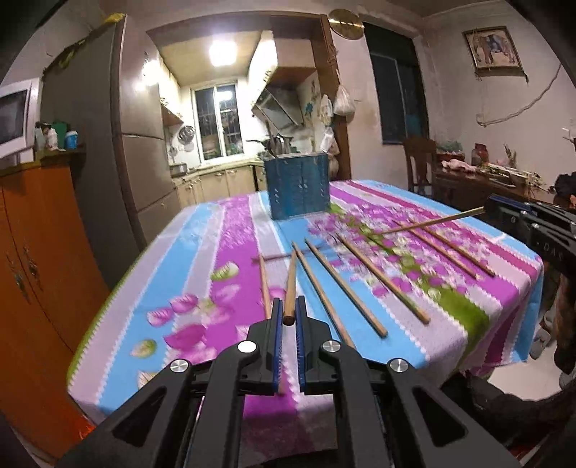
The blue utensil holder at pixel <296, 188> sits 0.48 m from the camera.
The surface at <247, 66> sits 2.52 m from the camera.
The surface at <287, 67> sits 1.48 m from the camera.
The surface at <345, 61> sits 1.29 m from the camera.
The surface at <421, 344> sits 0.16 m from the camera.
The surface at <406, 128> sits 1.77 m from the camera.
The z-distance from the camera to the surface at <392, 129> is 1.69 m.
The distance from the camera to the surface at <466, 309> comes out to 0.18 m.
